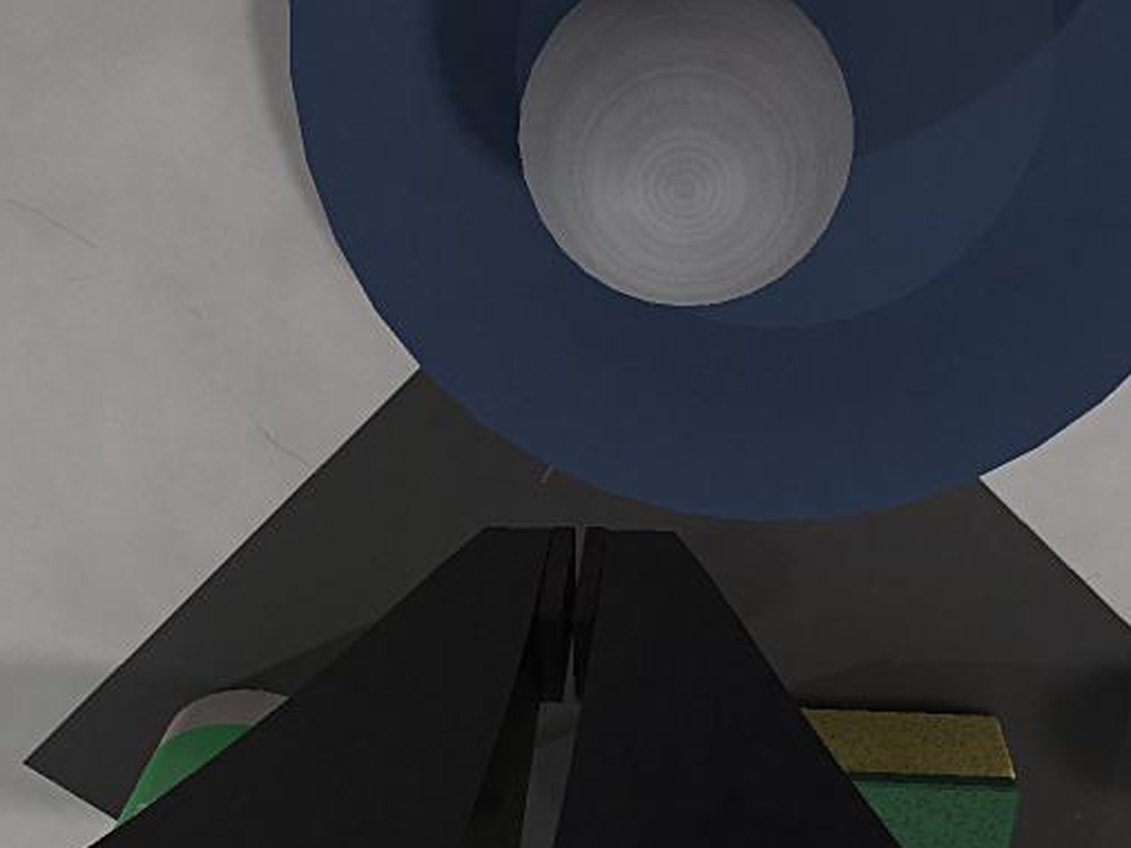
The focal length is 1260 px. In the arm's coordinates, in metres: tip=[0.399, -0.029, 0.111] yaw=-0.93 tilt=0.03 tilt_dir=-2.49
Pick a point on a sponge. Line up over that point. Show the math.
Sponge: pixel (935, 800)
Spot straight below the gripper: (631, 210)
Gap right in the image ≈ 0.083 m
Gap up in the image ≈ -0.183 m
Image right, in the arm's axes = (cos(yaw), sin(yaw)) = (cos(-0.93), sin(-0.93)) = (0.598, -0.802)
Image up, in the arm's axes = (-sin(yaw), cos(yaw)) = (0.802, 0.598)
Move = gap right * image right + gap up * image up = 0.083 * (0.598, -0.802) + (-0.183) * (0.802, 0.598) = (-0.097, -0.176) m
New position = tip + move = (0.399, -0.029) + (-0.097, -0.176) = (0.302, -0.205) m
Length of the move = sqrt((-0.097)^2 + (-0.176)^2) = 0.201 m
Lined up before the move (within 0.02 m)? 0.201 >= 0.02, so no
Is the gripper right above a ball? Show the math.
Ball: pixel (685, 135)
Spot straight below the gripper: (631, 210)
Gap right in the image ≈ 0.009 m
Gap up in the image ≈ 0.014 m
Image right, in the arm's axes = (cos(yaw), sin(yaw)) = (cos(-0.93), sin(-0.93)) = (0.598, -0.802)
Image up, in the arm's axes = (-sin(yaw), cos(yaw)) = (0.802, 0.598)
Move = gap right * image right + gap up * image up = 0.009 * (0.598, -0.802) + 0.014 * (0.802, 0.598) = (0.017, 0.001) m
New position = tip + move = (0.399, -0.029) + (0.017, 0.001) = (0.416, -0.028) m
Length of the move = sqrt(0.017^2 + 0.001^2) = 0.017 m
Lined up (within 0.02 m)? 0.017 < 0.02, so yes
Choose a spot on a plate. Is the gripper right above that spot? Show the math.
Plate: pixel (955, 235)
Spot straight below the gripper: (631, 210)
Gap right in the image ≈ 0.075 m
Gap up in the image ≈ -0.028 m
Image right, in the arm's axes = (cos(yaw), sin(yaw)) = (cos(-0.93), sin(-0.93)) = (0.598, -0.802)
Image up, in the arm's axes = (-sin(yaw), cos(yaw)) = (0.802, 0.598)
Move = gap right * image right + gap up * image up = 0.075 * (0.598, -0.802) + (-0.028) * (0.802, 0.598) = (0.022, -0.077) m
New position = tip + move = (0.399, -0.029) + (0.022, -0.077) = (0.421, -0.106) m
Length of the move = sqrt(0.022^2 + (-0.077)^2) = 0.080 m
Lined up (within 0.02 m)? 0.080 >= 0.02, so no
